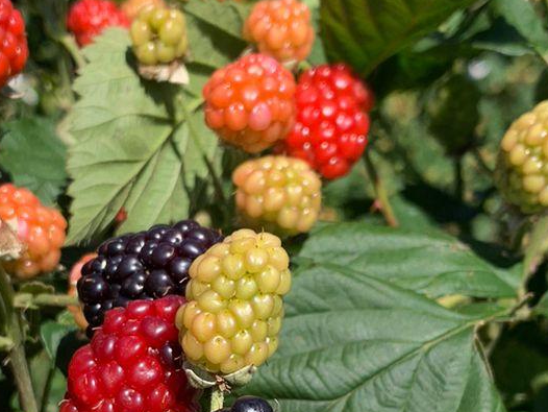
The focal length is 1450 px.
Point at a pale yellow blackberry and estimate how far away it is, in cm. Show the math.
Pixel: (235, 304)
Endpoints: (210, 376), (258, 232)
Apparent size = sqrt((258 - 210)**2 + (376 - 232)**2) = 152 px
Actual size ~ 1.9 cm
Depth = focal length * actual size / apparent size = 1450 * 1.9 / 152 = 18.1 cm
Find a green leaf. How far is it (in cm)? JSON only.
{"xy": [380, 387], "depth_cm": 24.6}
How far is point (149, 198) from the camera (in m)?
0.276
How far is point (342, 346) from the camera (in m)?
0.248
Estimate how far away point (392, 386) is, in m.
0.247
